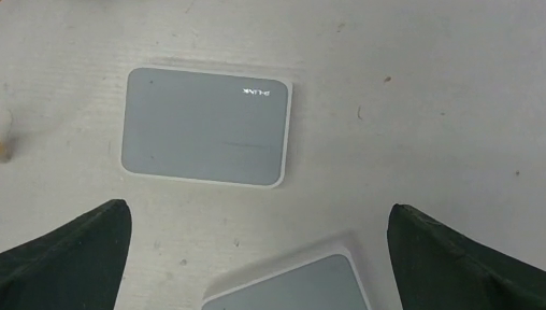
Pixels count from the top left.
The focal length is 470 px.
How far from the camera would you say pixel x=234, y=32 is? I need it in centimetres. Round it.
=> 30 cm
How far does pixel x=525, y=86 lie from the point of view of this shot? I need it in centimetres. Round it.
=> 31 cm
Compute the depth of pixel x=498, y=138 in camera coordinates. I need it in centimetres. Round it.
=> 31 cm
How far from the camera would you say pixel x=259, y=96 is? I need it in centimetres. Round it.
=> 28 cm
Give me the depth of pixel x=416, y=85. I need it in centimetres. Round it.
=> 31 cm
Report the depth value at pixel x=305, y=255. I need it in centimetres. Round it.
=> 31 cm
